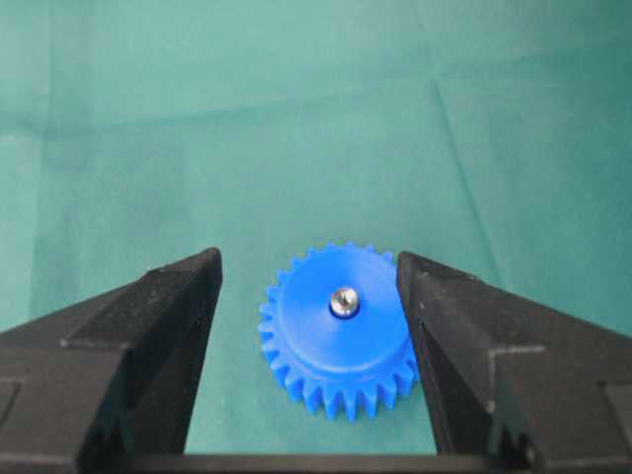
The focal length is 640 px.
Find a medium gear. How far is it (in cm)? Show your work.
Position in the image: (336, 331)
Edge pixels: (317, 248), (352, 421)
Size in the image = √((352 - 317)² + (421 - 248)²) = 177 px
Physical size ≈ 7.9 cm
Depth = focal length × physical size / size in the image = 640 × 7.9 / 177 = 28.6 cm
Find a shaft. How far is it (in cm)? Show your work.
Position in the image: (344, 301)
Edge pixels: (344, 287), (344, 318)
Size in the image = 318 - 287 = 31 px
Physical size ≈ 1.4 cm
Depth = focal length × physical size / size in the image = 640 × 1.4 / 31 = 28.9 cm
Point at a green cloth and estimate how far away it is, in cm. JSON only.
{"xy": [295, 118], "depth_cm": 38.2}
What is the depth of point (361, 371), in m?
0.263
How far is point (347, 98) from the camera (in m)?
0.387
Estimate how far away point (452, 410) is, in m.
0.120
